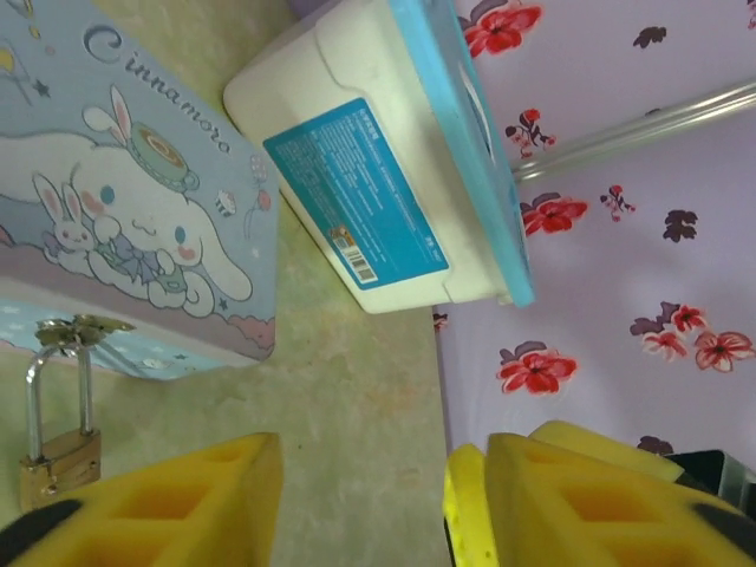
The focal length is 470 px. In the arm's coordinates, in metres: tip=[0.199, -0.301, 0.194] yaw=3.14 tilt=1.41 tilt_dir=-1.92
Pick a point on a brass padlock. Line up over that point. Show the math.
Brass padlock: at (59, 466)
Where the gripper would land: (40, 483)
Gap right in the picture ≈ 0.033 m
Gap up in the picture ≈ 0.020 m
Picture right, in the arm's axes = (cos(yaw), sin(yaw)) = (cos(3.14), sin(3.14)) = (-1.000, 0.002)
Picture up, in the arm's axes = (-sin(yaw), cos(yaw)) = (-0.002, -1.000)
Move = gap right × picture right + gap up × picture up = 0.033 × (-1.000, 0.002) + 0.020 × (-0.002, -1.000) = (-0.033, -0.020) m
Goal = tip + move = (0.199, -0.301) + (-0.033, -0.020) = (0.166, -0.321) m
Distance to move = √((-0.033)² + (-0.020)²) = 0.039 m
Lined up to begin with (within 0.02 m)? 0.039 ≥ 0.02, so no
